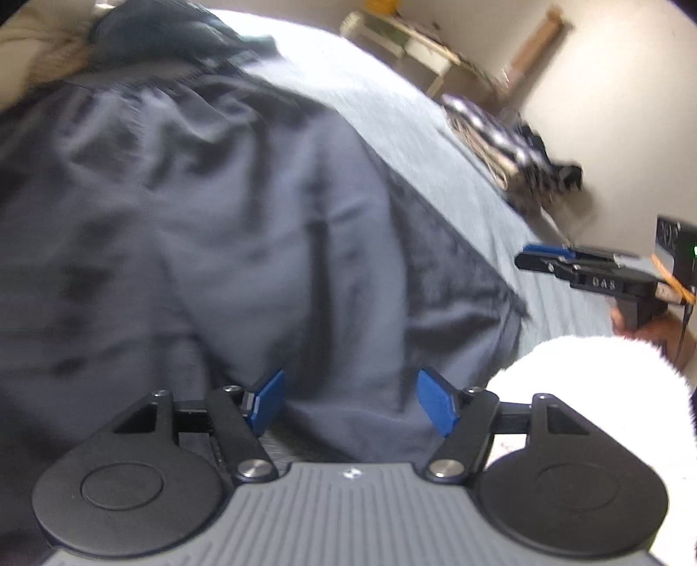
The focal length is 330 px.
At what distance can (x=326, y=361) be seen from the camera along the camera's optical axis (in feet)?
0.620

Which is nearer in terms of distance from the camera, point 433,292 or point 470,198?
point 433,292

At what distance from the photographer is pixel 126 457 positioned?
0.054m

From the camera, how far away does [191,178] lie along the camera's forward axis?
21.1 cm

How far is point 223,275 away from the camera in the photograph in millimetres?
183

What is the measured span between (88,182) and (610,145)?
1929mm

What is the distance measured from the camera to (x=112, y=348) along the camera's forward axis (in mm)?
130

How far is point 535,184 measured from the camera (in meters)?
0.512

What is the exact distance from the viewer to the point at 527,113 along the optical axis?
1.391 metres

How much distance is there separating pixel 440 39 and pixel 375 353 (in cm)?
214.1

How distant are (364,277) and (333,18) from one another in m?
1.924

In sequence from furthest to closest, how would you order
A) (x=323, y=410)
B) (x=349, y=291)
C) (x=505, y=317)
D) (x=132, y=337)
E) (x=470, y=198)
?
(x=470, y=198), (x=505, y=317), (x=349, y=291), (x=323, y=410), (x=132, y=337)

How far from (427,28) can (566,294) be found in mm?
1953

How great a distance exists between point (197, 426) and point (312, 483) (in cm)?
4.9

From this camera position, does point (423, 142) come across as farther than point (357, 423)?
Yes

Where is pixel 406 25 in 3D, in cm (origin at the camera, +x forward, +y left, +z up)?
(127.4, -29.3, 146.4)

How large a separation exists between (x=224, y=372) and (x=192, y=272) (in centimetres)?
6.4

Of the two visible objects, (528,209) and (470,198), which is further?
(528,209)

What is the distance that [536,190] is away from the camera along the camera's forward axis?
528 millimetres

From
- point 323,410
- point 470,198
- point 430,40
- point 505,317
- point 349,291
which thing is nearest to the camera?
point 323,410

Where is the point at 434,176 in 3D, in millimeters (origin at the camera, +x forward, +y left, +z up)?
(437, -120, 172)

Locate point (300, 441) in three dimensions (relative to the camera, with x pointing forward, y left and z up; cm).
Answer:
(16.4, 2.9, -8.2)

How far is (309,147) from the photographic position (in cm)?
31.2
